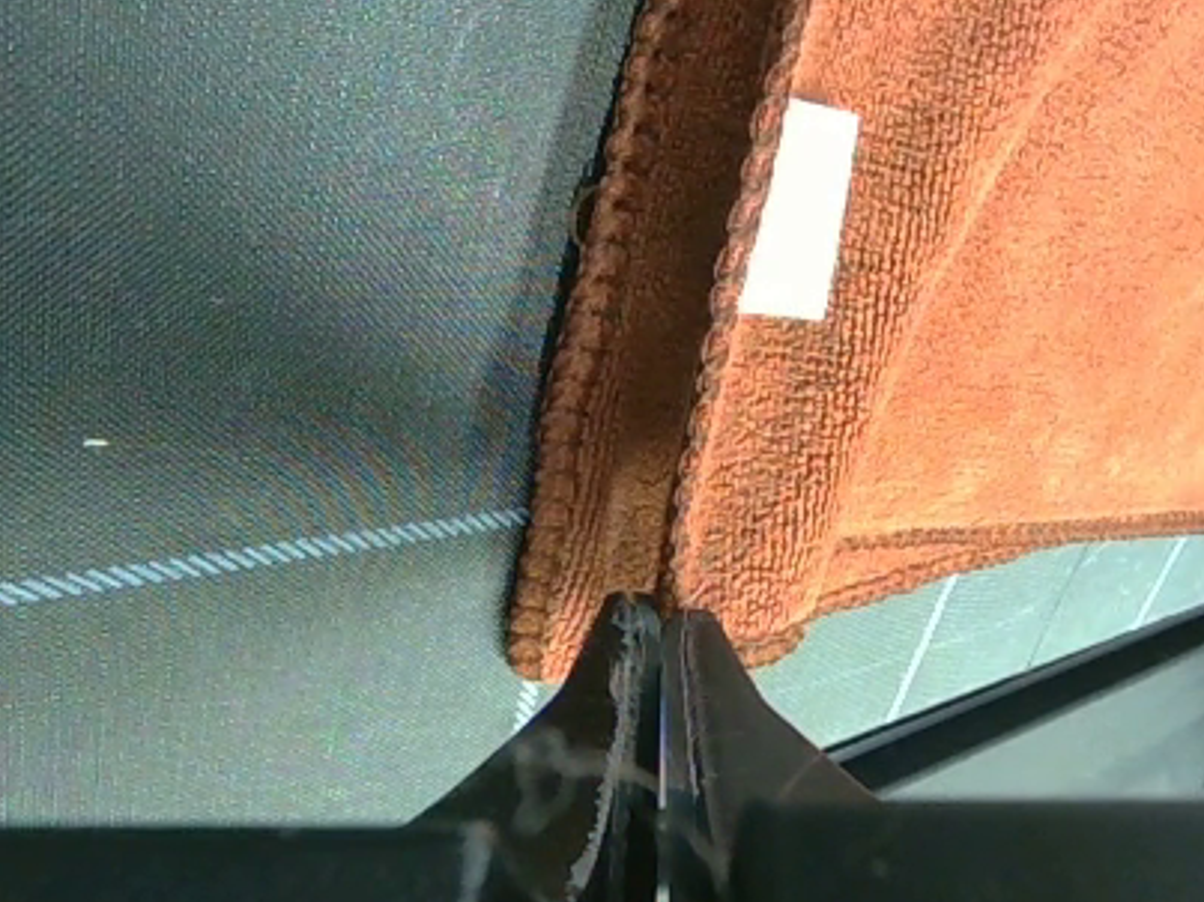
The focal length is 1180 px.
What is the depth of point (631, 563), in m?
0.16
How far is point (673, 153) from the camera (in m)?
0.14
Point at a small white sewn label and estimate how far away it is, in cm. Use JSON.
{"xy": [799, 228], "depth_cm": 14.7}
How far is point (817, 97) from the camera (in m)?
0.14
